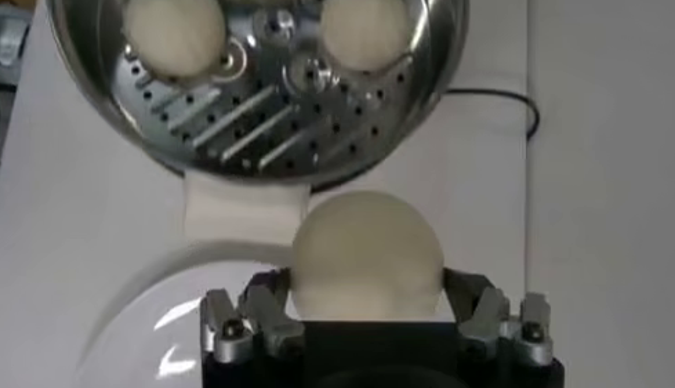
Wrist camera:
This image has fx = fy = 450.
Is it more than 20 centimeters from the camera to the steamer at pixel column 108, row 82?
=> Yep
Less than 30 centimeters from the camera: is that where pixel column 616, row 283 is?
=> Nope
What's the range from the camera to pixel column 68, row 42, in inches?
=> Approx. 12.2 inches
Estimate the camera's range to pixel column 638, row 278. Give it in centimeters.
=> Approx. 55.3 centimeters
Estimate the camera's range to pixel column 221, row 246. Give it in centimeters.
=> Approx. 49.1 centimeters
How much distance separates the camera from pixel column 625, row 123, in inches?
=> Approx. 22.6 inches
